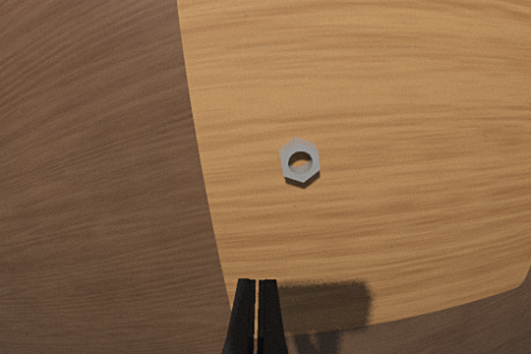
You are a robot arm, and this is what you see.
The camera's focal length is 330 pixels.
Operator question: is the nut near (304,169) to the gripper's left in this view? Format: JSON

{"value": false}

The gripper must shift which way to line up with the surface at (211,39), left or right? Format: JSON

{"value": "left"}

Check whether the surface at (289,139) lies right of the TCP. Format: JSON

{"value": true}

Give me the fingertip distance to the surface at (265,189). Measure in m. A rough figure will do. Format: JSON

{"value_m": 0.07}

